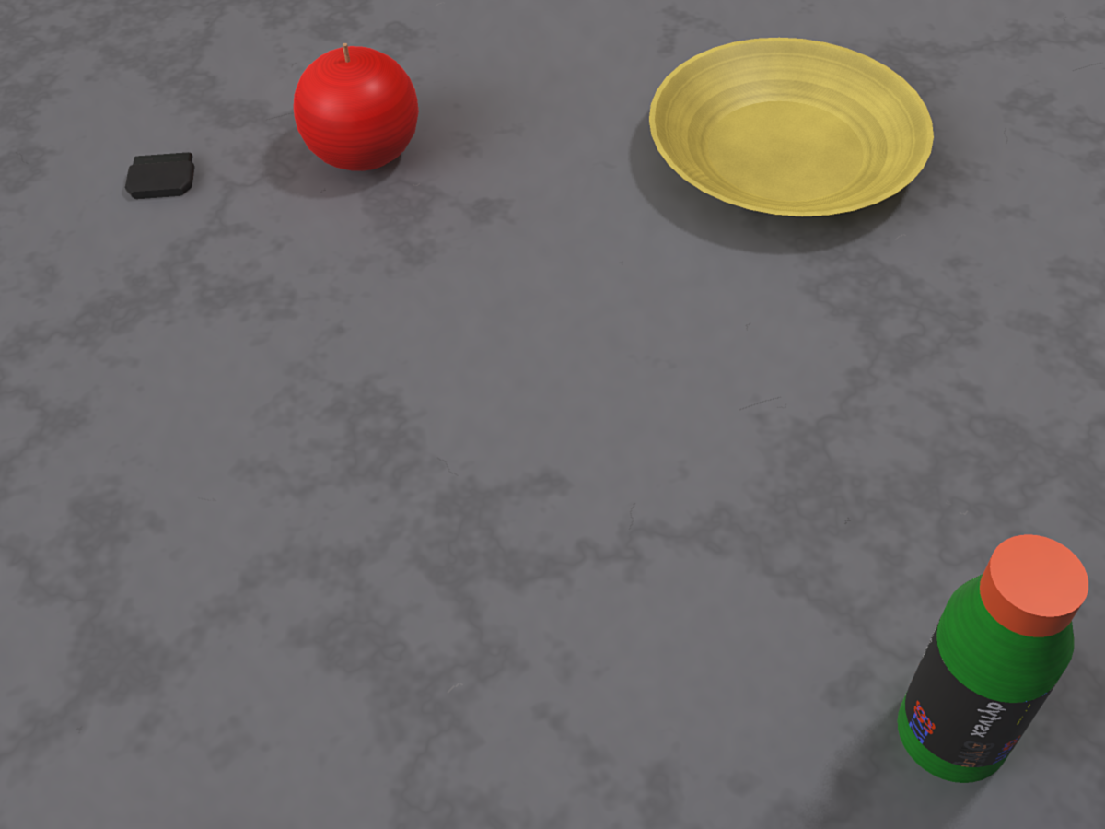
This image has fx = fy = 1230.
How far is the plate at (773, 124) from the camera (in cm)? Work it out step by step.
True size ≈ 15.4 cm
Edges: (649, 116), (933, 136)
Size in pixels = sqrt((933 - 649)^2 + (136 - 116)^2) = 285 px
Depth = focal length * true size / size in pixels = 1230 * 15.4 / 285 = 66.5 cm
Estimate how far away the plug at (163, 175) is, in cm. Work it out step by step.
True size ≈ 3.7 cm
Edges: (126, 178), (193, 173)
Size in pixels = sqrt((193 - 126)^2 + (178 - 173)^2) = 67 px
Depth = focal length * true size / size in pixels = 1230 * 3.7 / 67 = 67.9 cm
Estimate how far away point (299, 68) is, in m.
0.754
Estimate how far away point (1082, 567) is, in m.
0.389
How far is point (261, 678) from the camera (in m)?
0.498
